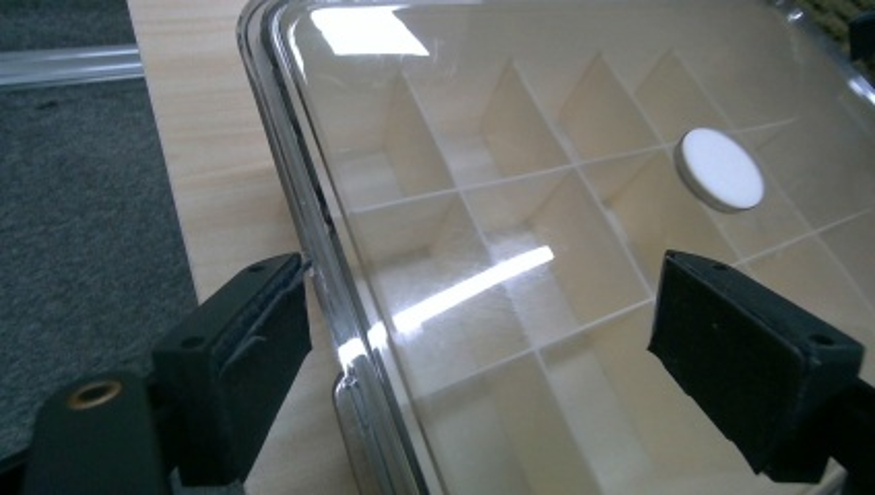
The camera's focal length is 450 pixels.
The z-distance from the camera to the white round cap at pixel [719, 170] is 0.161 m.
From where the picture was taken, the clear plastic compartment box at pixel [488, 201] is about 0.186 m away.
